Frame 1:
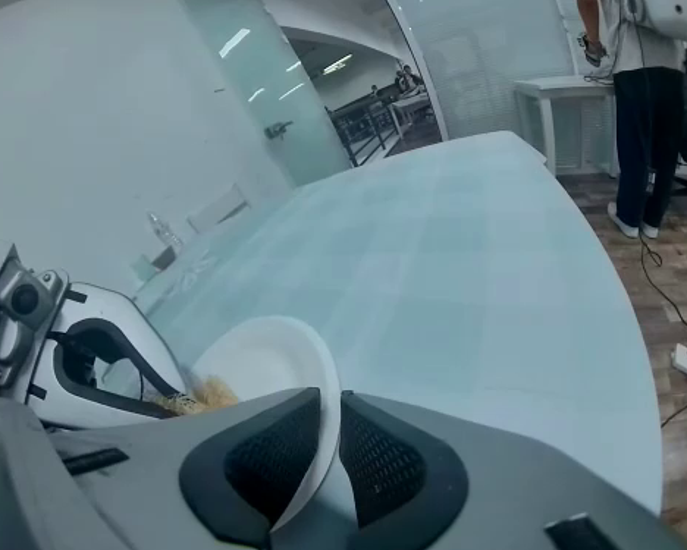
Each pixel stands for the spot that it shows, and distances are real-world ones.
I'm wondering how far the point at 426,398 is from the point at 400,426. roughly 32 mm
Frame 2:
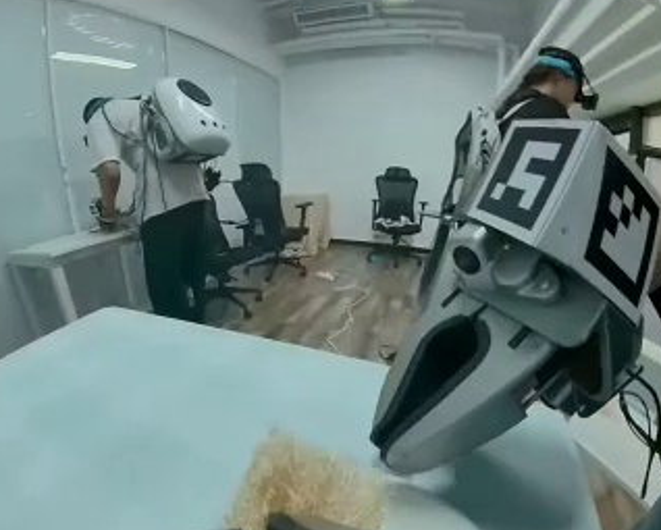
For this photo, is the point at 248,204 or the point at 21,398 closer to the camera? the point at 21,398
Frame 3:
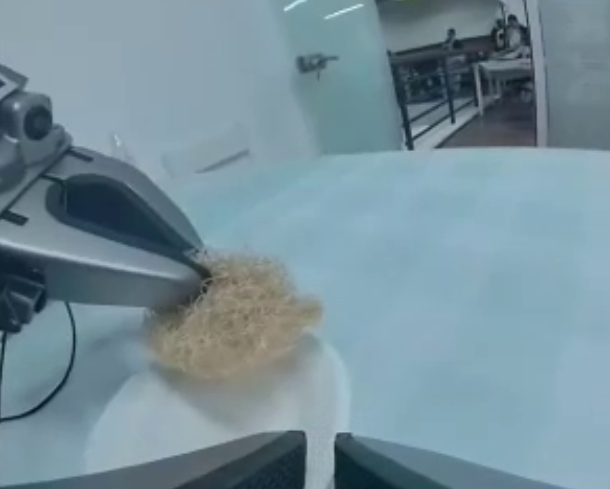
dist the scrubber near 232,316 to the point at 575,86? roughly 1830 mm
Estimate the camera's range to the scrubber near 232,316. roughly 134 mm
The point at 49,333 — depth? roughly 293 mm
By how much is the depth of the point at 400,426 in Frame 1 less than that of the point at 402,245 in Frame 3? 171 mm
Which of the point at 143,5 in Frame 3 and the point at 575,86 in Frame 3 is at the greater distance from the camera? the point at 575,86 in Frame 3
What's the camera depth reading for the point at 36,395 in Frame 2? roughly 187 mm
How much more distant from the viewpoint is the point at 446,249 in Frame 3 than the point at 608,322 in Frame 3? roughly 99 mm
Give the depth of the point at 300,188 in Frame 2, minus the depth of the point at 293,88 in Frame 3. 2976 mm
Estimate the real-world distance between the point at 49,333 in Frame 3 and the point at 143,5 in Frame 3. roughly 1023 mm
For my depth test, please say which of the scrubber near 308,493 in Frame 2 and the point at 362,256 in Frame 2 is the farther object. the point at 362,256 in Frame 2
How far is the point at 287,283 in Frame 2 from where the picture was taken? roughly 2821 mm
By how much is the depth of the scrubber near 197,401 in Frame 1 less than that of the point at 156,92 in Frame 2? 1043 mm
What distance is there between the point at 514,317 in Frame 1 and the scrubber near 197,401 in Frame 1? roughly 181 mm
